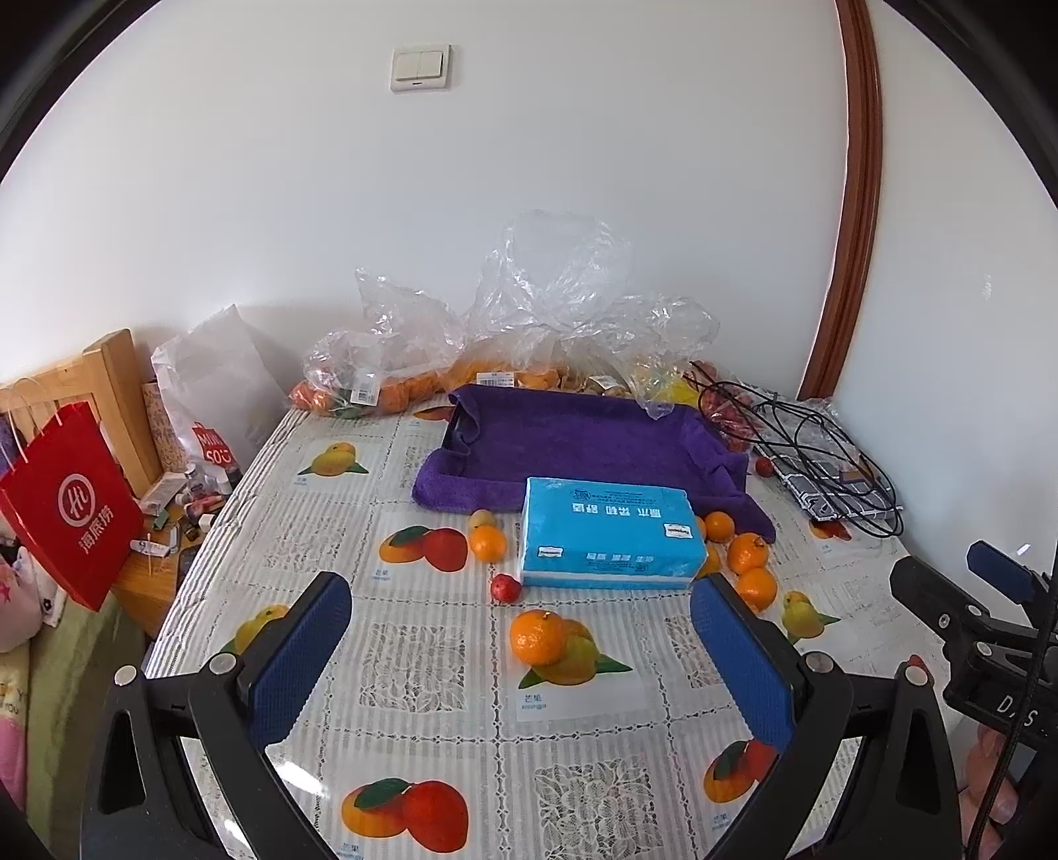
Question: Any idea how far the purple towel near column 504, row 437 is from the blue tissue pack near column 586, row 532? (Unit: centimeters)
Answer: approx. 22.7 centimeters

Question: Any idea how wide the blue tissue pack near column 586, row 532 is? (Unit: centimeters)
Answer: approx. 9.2 centimeters

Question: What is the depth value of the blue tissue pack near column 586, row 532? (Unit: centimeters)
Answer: approx. 31.6 centimeters

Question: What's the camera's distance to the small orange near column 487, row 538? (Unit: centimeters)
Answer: approx. 35.0 centimeters

